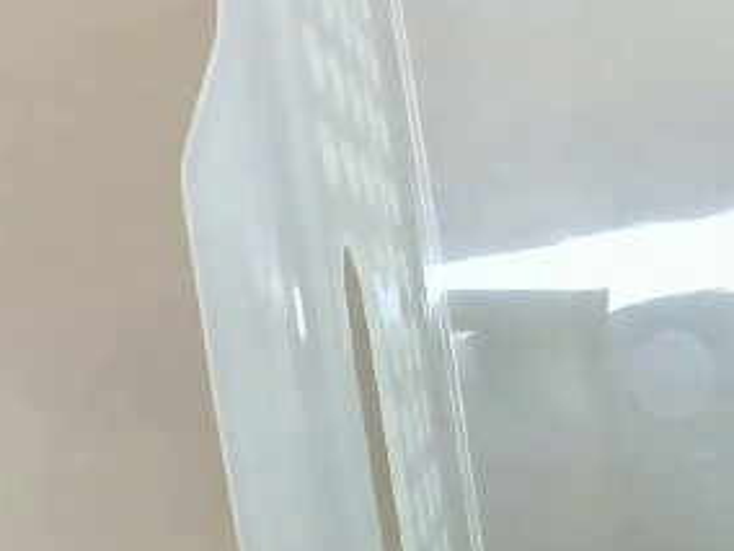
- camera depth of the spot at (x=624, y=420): 7.3 in
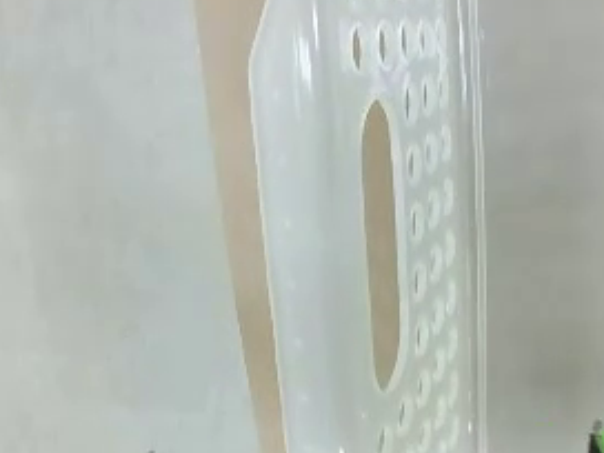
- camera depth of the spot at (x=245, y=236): 8.4 in
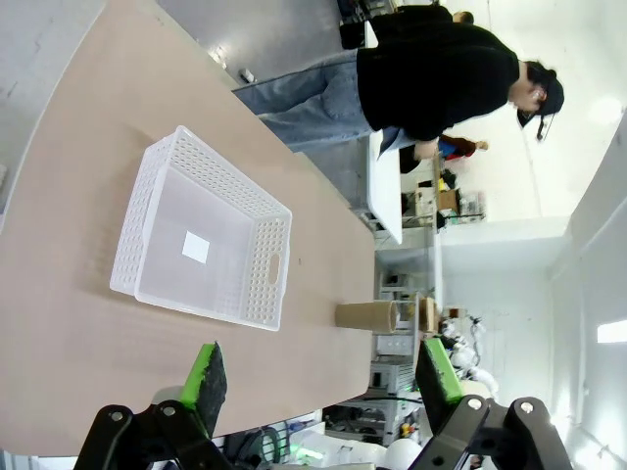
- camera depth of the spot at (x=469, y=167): 157.2 in
